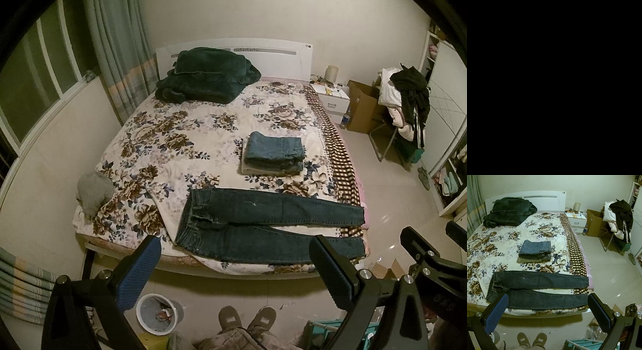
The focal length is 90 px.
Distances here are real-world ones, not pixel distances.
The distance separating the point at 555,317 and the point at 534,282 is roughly 0.6 m.
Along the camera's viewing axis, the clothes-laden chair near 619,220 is 1.3 m out.
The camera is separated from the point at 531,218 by 1.5 m.
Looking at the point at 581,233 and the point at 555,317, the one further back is the point at 581,233.
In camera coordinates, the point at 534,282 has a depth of 0.7 m.
